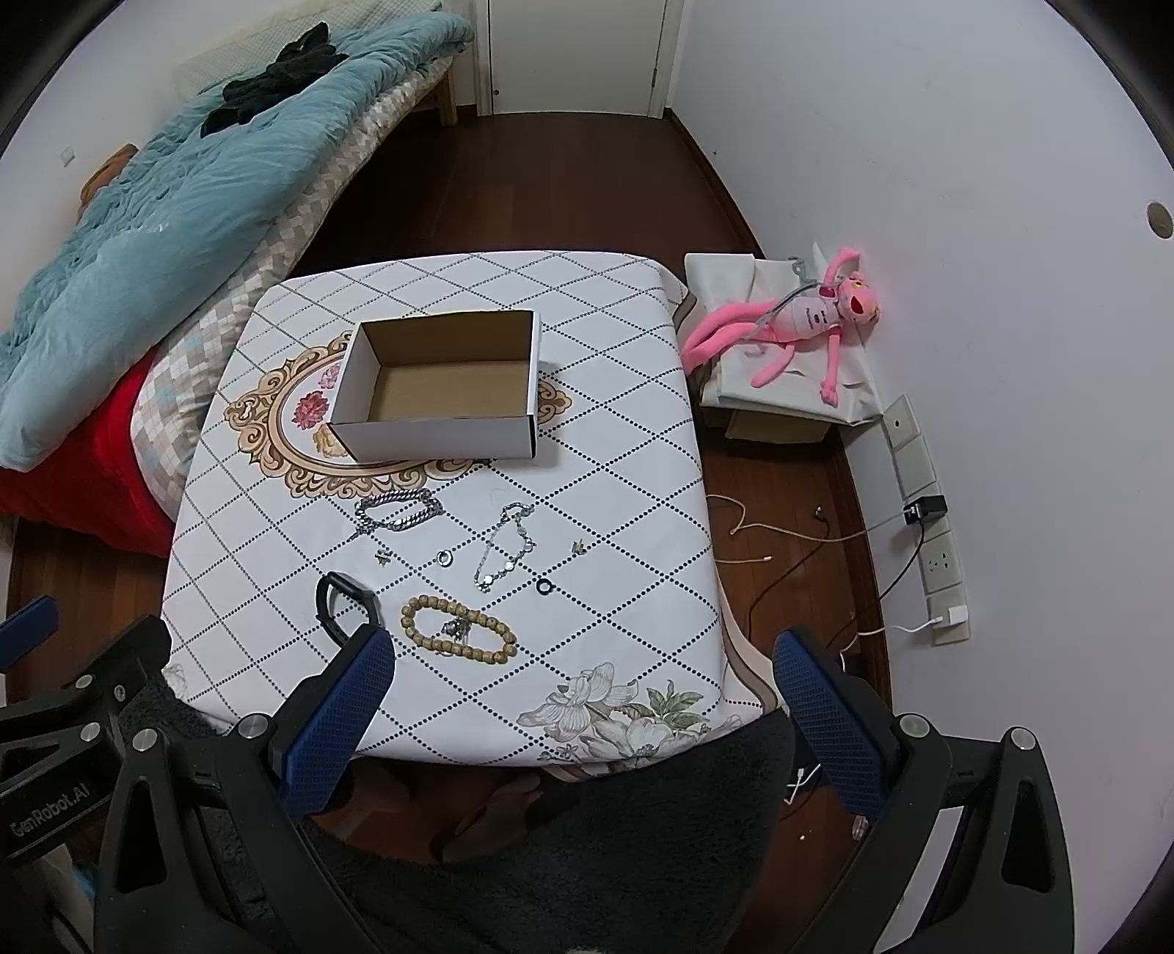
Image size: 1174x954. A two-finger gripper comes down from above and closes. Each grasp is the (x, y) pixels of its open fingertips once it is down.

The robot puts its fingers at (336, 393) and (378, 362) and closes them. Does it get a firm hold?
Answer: No

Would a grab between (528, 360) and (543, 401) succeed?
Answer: No

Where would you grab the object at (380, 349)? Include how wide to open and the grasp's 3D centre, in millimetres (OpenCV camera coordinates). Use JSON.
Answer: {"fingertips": [[508, 383], [563, 377]], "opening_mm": 49, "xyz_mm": [-43, -105, 390]}

